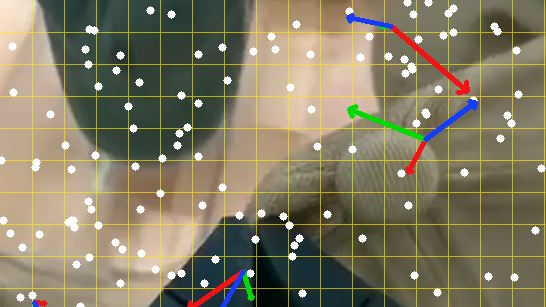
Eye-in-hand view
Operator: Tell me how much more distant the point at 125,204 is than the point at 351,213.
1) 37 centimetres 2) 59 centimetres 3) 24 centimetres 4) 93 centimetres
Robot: 1
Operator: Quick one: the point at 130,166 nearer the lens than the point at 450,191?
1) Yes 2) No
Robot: 2
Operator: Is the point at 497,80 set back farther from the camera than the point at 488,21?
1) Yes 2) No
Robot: 2
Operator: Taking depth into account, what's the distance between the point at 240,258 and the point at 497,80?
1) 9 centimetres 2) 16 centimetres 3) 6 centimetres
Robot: 3
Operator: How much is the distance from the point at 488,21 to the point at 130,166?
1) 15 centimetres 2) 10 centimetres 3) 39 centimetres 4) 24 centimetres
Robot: 3
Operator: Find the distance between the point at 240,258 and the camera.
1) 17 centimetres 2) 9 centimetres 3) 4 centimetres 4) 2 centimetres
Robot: 2
